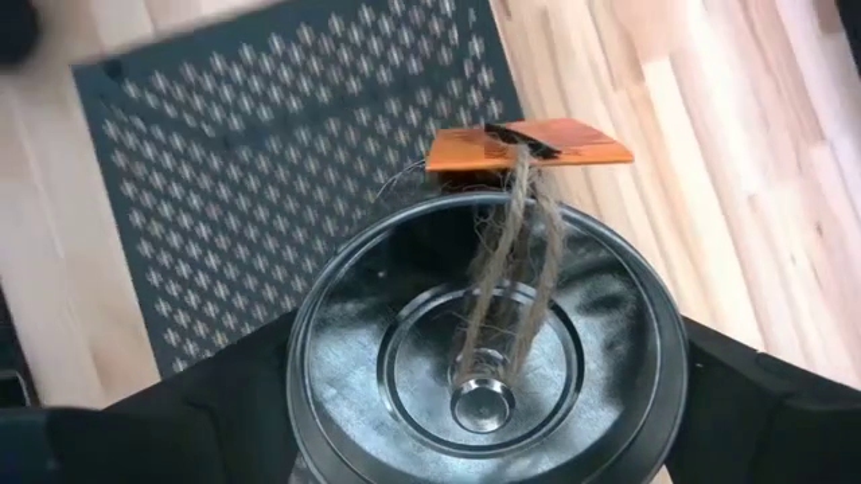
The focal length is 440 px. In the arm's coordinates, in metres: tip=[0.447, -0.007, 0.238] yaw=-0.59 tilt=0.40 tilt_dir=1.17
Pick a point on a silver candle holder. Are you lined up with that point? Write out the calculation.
Silver candle holder: pixel (487, 352)
Going straight down, the gripper lands at: (470, 318)
Offset right in the image ~ 0.002 m
Offset up in the image ~ -0.003 m
Image right, in the arm's axes = (cos(yaw), sin(yaw)) = (cos(-0.59), sin(-0.59)) = (0.831, -0.556)
Image up, in the arm's axes = (-sin(yaw), cos(yaw)) = (0.556, 0.831)
Move = offset right * image right + offset up * image up = 0.002 * (0.831, -0.556) + (-0.003) * (0.556, 0.831) = (0.000, -0.004) m
Goal = tip + move = (0.447, -0.007) + (0.000, -0.004) = (0.447, -0.011) m
Distance to move = sqrt(0.000**2 + (-0.004)**2) = 0.004 m
Lined up (within 0.02 m)? 0.004 < 0.02, so yes
